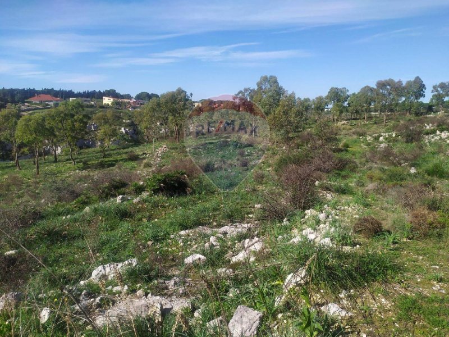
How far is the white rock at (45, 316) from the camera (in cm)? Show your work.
Edge pixels: (45, 307), (44, 323)
Actual size ≈ 19.0 cm
Apparent size = √((45 − 44)² + (323 − 307)²) = 16 px
Focal length ≈ 300 px
Distance from the camera = focal length × actual size ÷ apparent size = 300 × 19.0 ÷ 16 = 356.2 cm
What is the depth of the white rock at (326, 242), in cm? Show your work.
Edge pixels: (318, 242), (332, 242)
Actual size ≈ 20.6 cm
Apparent size = 332 − 318 = 14 px
Distance from the camera = focal length × actual size ÷ apparent size = 300 × 20.6 ÷ 14 = 441.4 cm
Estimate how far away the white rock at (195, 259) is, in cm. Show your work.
Edge pixels: (184, 260), (206, 257)
Actual size ≈ 39.4 cm
Apparent size = √((206 − 184)² + (260 − 257)²) = 22 px
Distance from the camera = focal length × actual size ÷ apparent size = 300 × 39.4 ÷ 22 = 537.3 cm
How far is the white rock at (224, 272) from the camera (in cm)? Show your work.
Edge pixels: (217, 272), (233, 271)
Actual size ≈ 25.4 cm
Apparent size = √((233 − 217)² + (272 − 271)²) = 16 px
Distance from the camera = focal length × actual size ÷ apparent size = 300 × 25.4 ÷ 16 = 476.2 cm
